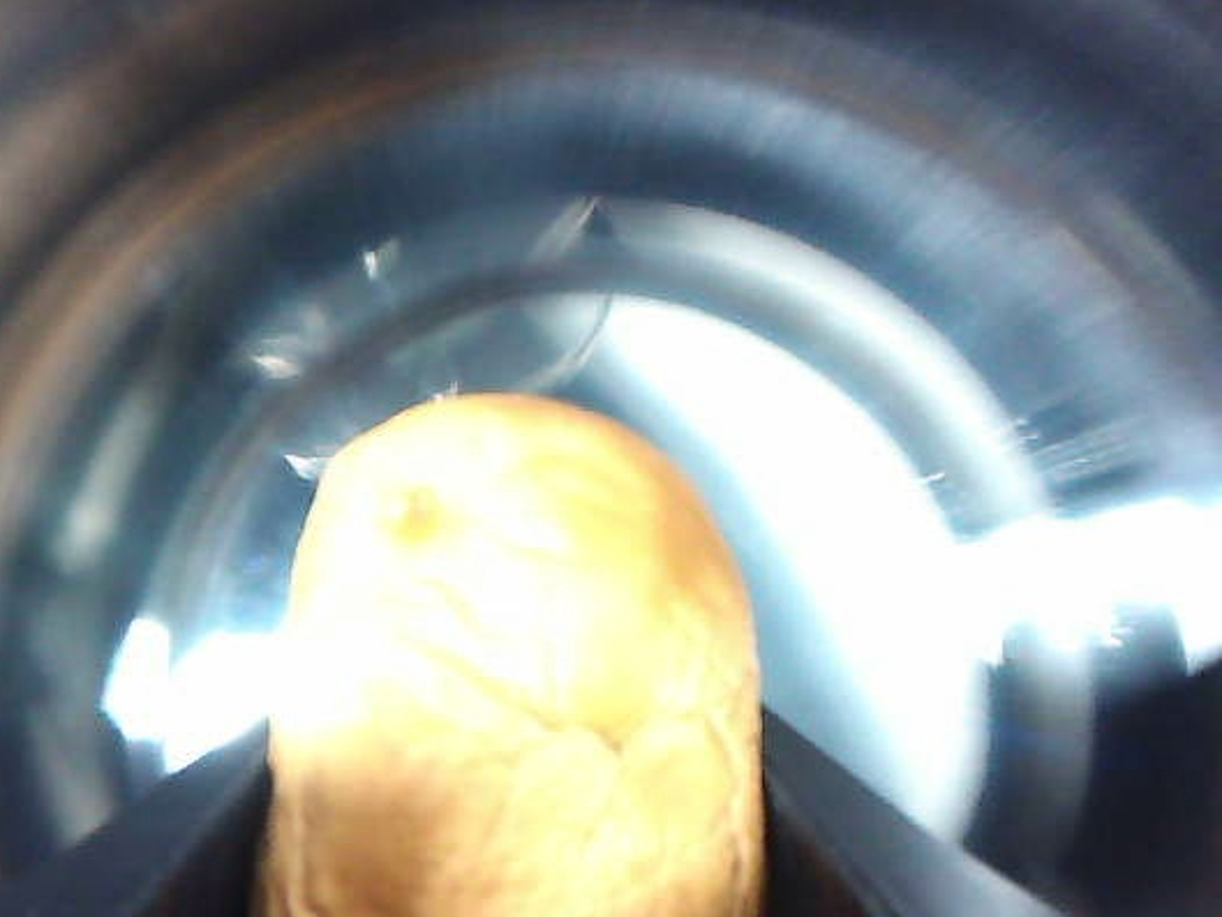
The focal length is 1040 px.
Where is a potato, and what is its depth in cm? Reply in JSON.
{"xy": [516, 832], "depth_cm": 9.6}
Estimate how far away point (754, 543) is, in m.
0.159
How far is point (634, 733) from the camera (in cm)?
10.0
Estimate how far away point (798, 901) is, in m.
0.090
